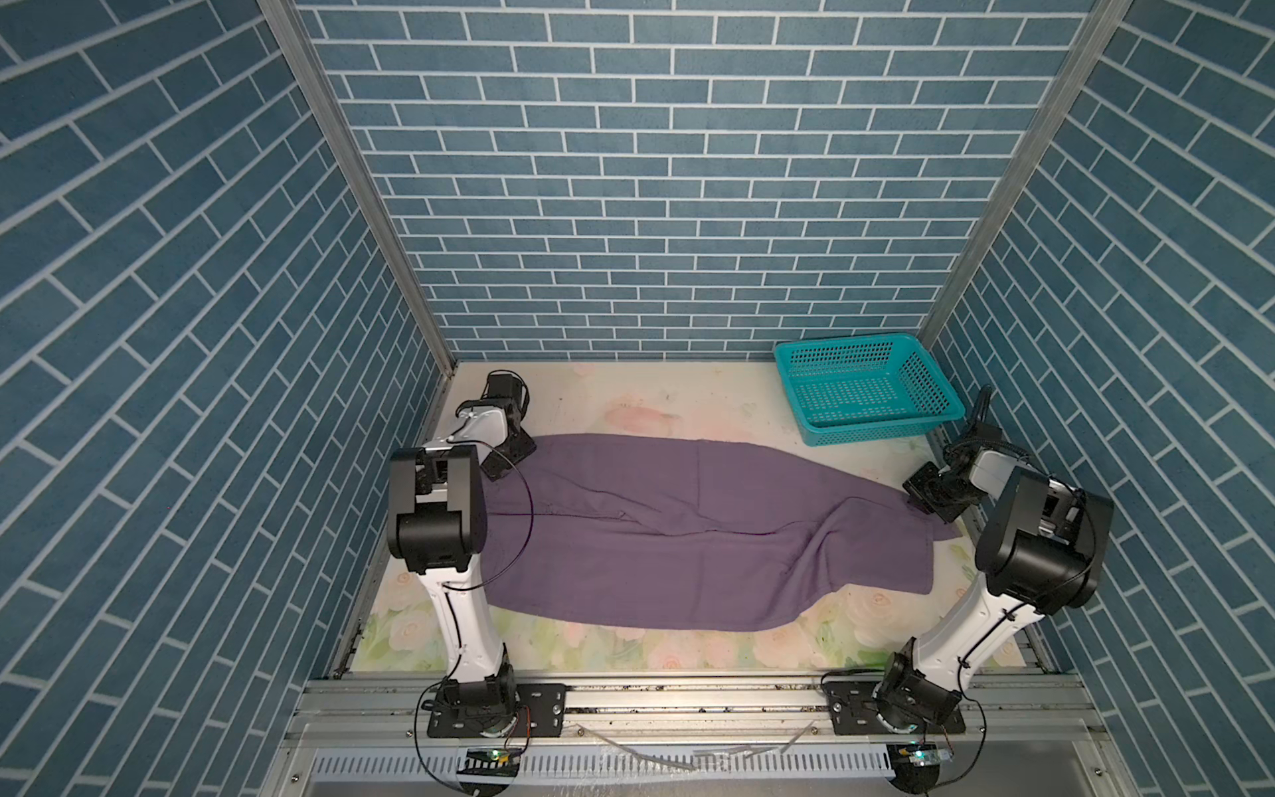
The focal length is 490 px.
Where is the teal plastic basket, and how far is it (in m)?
(837, 389), 1.188 m
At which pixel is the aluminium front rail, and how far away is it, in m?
(1024, 710), 0.767 m
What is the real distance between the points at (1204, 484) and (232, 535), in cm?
122.8
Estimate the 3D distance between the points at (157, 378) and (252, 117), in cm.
39.1
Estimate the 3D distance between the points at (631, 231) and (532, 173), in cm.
21.2
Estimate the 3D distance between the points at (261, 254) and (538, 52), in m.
0.505
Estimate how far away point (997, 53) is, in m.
0.765
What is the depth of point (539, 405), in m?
1.139
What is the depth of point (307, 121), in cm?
78.6
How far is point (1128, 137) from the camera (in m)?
0.701
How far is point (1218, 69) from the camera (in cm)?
59.0
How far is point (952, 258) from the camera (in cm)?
105.6
